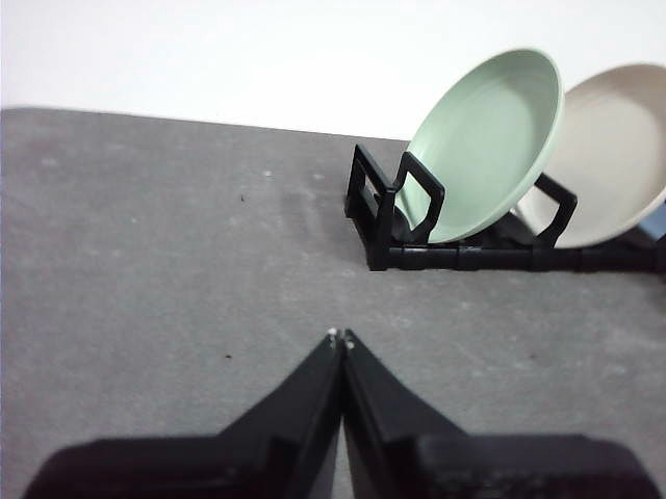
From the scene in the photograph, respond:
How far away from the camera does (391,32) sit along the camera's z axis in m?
0.694

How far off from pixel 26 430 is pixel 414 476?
258 millimetres

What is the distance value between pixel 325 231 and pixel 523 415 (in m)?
0.248

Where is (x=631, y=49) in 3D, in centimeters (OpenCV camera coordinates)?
(47.2, -32.8, 77.0)

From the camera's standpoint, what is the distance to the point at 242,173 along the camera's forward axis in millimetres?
565

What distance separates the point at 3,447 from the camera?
23.0 cm

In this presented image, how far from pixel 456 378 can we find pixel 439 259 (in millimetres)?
142

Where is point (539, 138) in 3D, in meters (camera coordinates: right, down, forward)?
(0.165, -0.093, 0.395)

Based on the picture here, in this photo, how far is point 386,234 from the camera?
1.344 feet

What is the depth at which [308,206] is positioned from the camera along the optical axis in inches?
20.25

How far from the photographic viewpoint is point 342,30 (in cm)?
68.1

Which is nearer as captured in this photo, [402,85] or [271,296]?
[271,296]

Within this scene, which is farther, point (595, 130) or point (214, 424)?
point (595, 130)

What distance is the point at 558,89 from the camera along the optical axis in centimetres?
38.1

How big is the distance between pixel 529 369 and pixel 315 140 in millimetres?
486

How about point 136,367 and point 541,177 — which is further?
point 541,177

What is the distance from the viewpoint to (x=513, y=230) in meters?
0.495

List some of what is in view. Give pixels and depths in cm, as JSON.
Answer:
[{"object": "green plate", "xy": [481, 146], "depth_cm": 46.8}]
